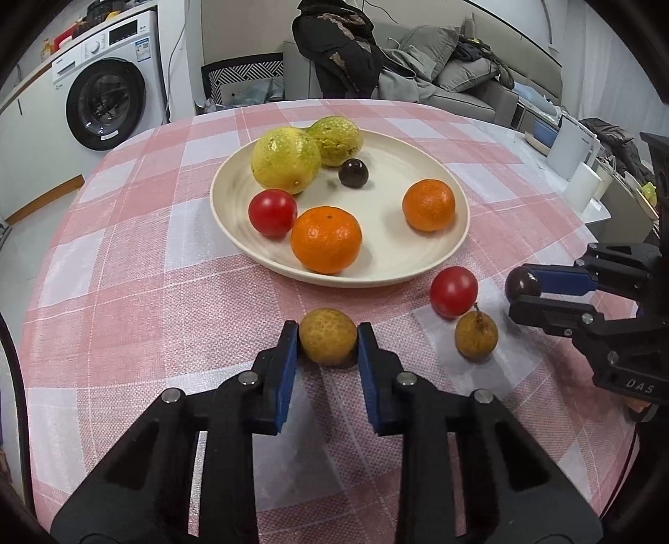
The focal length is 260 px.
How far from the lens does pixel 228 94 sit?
1.319 meters

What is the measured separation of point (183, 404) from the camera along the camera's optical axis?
6.2cm

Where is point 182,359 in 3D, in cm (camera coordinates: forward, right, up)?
(11.5, -7.7, -5.2)

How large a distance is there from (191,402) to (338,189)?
0.605 ft

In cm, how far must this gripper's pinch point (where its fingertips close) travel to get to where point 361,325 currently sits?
2.1

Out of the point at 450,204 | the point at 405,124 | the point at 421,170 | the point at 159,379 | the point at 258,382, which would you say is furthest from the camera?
the point at 405,124

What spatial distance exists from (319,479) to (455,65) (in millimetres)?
1774

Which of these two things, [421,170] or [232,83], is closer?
[421,170]

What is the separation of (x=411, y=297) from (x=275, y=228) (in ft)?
0.306

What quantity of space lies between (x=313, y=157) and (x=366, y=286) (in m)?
0.100

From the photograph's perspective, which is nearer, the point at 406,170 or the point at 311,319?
the point at 311,319

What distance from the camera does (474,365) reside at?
122mm

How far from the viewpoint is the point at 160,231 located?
173mm

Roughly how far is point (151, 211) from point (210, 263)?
0.098 meters

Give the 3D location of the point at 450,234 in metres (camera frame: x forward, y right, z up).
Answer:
(0.168, 0.088, 0.020)

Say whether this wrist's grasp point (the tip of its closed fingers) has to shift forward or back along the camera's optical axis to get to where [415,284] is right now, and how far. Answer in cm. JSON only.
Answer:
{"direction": "forward", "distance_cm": 2.6}

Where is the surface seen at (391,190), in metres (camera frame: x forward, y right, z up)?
(0.214, 0.056, 0.062)

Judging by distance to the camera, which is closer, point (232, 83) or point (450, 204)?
point (450, 204)

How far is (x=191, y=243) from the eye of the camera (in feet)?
0.547

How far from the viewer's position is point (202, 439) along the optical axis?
9.0 centimetres

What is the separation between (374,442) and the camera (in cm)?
9.7

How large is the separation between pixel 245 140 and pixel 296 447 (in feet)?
0.997

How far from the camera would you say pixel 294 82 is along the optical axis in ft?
3.548

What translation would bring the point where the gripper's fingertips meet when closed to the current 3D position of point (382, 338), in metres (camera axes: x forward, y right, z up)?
(0.003, 0.030, -0.007)

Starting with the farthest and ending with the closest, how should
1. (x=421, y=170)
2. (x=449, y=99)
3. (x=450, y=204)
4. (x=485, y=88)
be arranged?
(x=485, y=88) → (x=449, y=99) → (x=421, y=170) → (x=450, y=204)

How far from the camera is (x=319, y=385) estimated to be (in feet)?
0.377

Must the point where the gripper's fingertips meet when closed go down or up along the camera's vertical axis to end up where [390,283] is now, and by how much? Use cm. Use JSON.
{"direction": "up", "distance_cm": 2.4}
